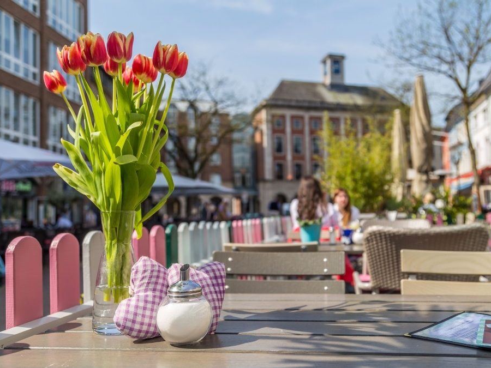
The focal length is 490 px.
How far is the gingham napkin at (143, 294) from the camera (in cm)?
137.6
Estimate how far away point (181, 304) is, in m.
1.28
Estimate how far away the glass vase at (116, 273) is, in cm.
147.7
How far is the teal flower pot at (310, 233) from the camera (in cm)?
448.0
